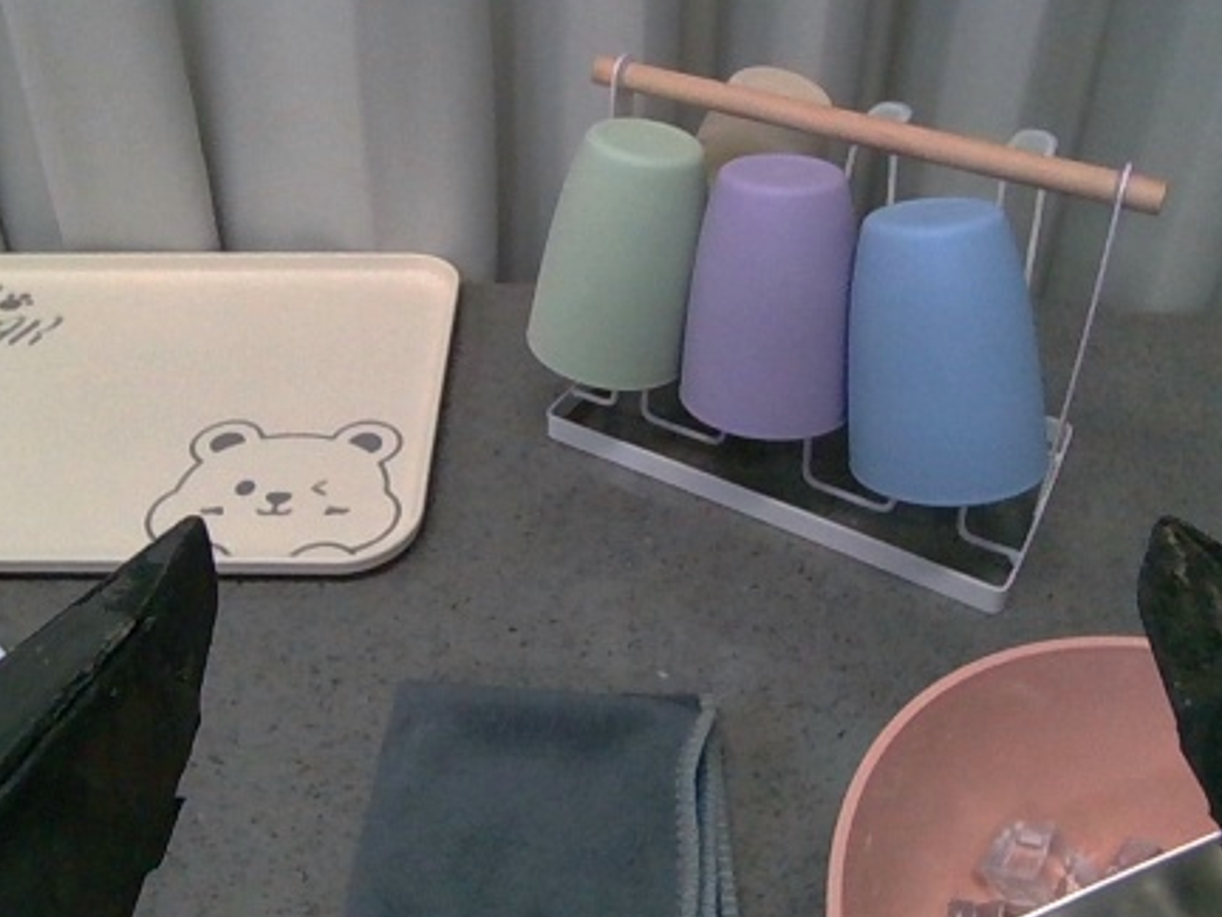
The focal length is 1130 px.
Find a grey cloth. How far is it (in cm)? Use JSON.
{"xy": [547, 825], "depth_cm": 37.5}
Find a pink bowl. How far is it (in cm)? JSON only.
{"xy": [1050, 731], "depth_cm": 33.3}
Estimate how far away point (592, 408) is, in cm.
57.8
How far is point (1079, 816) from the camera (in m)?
0.341
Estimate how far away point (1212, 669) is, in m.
0.090
